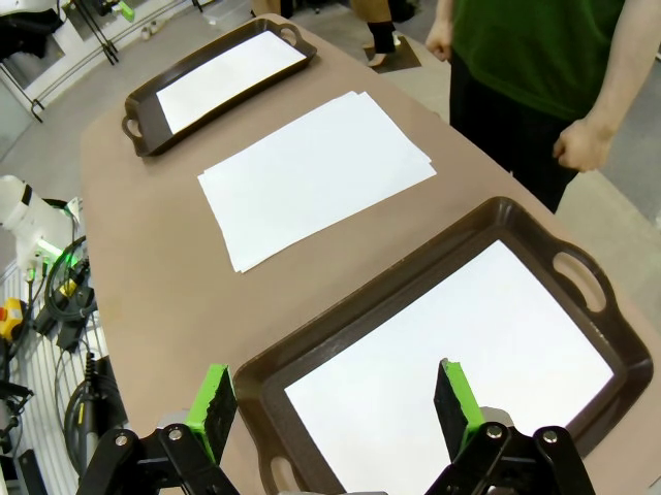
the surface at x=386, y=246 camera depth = 44.0 cm
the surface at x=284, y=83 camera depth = 64.6 cm
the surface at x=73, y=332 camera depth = 65.5 cm
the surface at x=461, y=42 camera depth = 61.8 cm
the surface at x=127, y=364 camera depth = 44.4 cm
